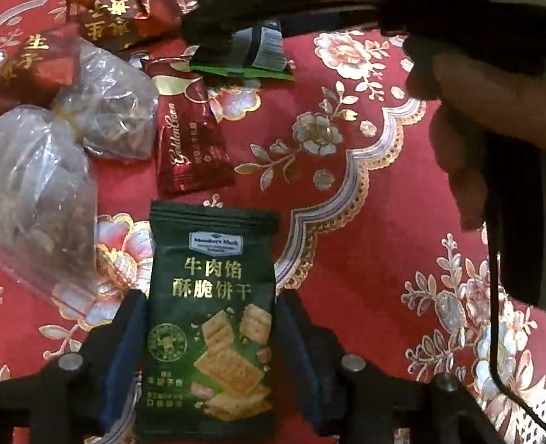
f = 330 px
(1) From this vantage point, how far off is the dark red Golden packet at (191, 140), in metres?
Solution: 0.145 m
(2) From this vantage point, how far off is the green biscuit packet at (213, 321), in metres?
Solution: 0.113 m
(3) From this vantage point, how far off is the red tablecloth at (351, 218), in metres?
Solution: 0.163 m
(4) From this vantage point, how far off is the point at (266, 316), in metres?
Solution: 0.119 m
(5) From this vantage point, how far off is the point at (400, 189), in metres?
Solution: 0.179 m
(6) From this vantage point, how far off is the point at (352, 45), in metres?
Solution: 0.221 m
